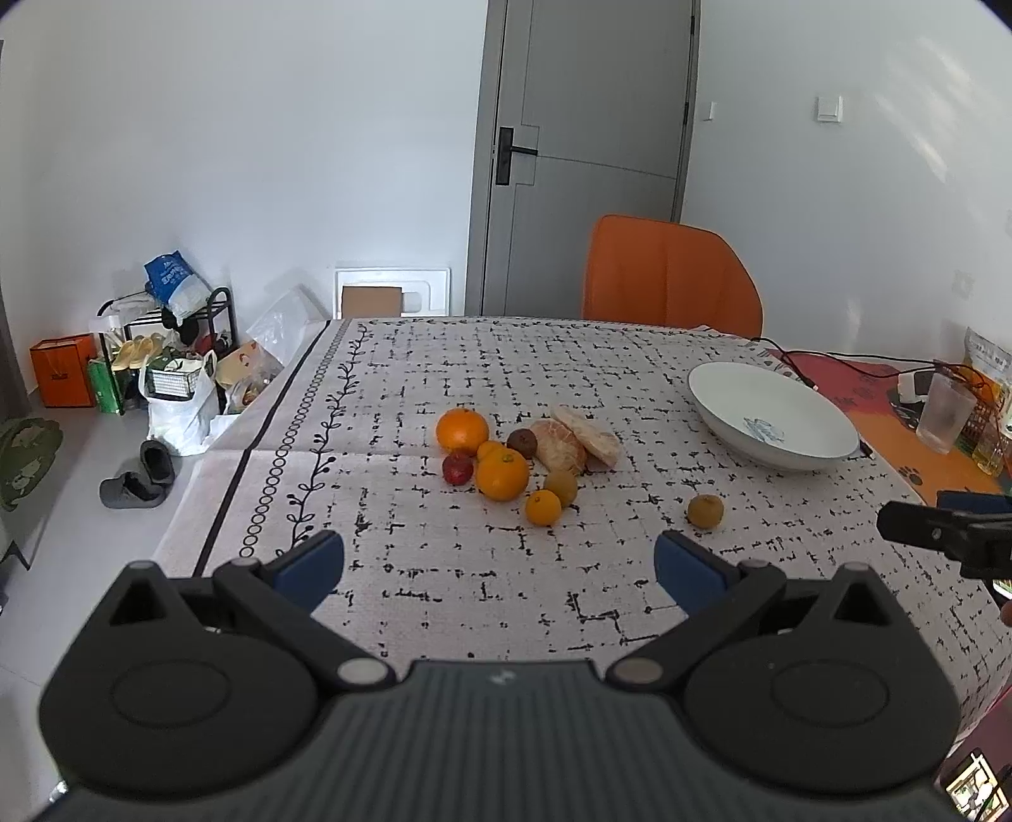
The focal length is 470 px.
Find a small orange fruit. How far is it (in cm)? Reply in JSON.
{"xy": [462, 429], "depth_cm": 37.8}
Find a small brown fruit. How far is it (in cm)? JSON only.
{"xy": [704, 512], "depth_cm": 32.3}
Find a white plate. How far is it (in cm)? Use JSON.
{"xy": [767, 415], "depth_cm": 48.8}
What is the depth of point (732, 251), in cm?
98.9
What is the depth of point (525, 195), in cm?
171.1
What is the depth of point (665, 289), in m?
1.000
